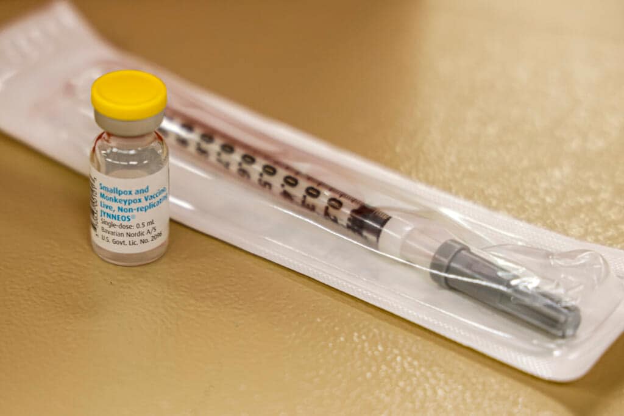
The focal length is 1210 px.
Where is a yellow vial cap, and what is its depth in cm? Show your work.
Pixel: (128, 95)
Edge pixels: (91, 94), (166, 95)
Size in the image = sqrt((166 - 91)^2 + (95 - 94)^2) = 75 px
Actual size: about 1.4 cm
Distance = focal length * actual size / size in the image = 1210 * 1.4 / 75 = 22.6 cm
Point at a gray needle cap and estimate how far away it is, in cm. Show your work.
Pixel: (501, 289)
Edge pixels: (434, 254), (577, 328)
Size in the image = sqrt((577 - 434)^2 + (328 - 254)^2) = 161 px
Actual size: about 3.2 cm
Distance = focal length * actual size / size in the image = 1210 * 3.2 / 161 = 24.0 cm
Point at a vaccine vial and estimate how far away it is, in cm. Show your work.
Pixel: (128, 170)
Edge pixels: (128, 70), (130, 265)
Size in the image = sqrt((130 - 128)^2 + (265 - 70)^2) = 195 px
Actual size: about 3.9 cm
Distance = focal length * actual size / size in the image = 1210 * 3.9 / 195 = 24.2 cm
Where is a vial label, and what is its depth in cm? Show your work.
Pixel: (130, 211)
Edge pixels: (91, 228), (168, 193)
Size in the image = sqrt((168 - 91)^2 + (228 - 193)^2) = 85 px
Actual size: about 1.7 cm
Distance = focal length * actual size / size in the image = 1210 * 1.7 / 85 = 24.2 cm
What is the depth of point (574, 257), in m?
0.248
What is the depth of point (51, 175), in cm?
27.1
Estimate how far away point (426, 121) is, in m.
0.303
